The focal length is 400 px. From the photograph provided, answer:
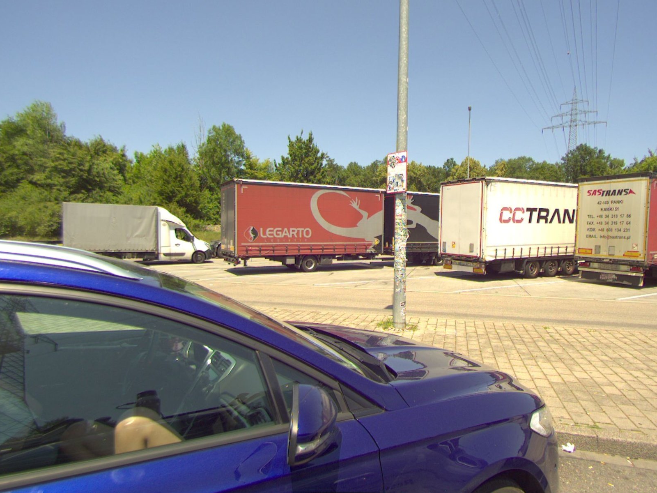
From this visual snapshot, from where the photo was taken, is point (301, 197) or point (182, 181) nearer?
point (301, 197)

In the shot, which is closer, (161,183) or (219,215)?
(219,215)

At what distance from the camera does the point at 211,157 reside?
42446 millimetres

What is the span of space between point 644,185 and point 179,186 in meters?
35.0

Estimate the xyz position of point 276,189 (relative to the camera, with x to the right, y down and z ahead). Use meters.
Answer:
(-2.32, -2.47, 18.32)

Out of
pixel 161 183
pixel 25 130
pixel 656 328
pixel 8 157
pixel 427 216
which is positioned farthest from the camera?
pixel 8 157

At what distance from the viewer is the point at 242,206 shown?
17605 millimetres

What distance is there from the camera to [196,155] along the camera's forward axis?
4776cm

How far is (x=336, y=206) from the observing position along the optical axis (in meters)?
19.8

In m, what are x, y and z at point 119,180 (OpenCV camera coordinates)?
(-21.95, -6.70, 43.75)

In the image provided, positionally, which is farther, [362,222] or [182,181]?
[182,181]

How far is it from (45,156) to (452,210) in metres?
43.8

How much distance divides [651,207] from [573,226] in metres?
2.59

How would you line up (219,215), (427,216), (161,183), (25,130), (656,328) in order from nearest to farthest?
(656,328), (219,215), (427,216), (161,183), (25,130)

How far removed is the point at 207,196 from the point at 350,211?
26953 mm

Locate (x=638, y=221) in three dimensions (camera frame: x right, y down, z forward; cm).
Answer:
(1090, -83, 1372)

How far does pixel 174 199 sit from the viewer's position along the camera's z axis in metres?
33.5

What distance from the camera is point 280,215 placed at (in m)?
18.4

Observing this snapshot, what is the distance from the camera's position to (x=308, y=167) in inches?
1729

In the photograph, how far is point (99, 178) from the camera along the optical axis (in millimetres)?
40572

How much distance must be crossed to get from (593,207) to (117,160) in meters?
45.5

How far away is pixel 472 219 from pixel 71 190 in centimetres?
3729

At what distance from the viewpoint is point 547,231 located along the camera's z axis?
17.5m
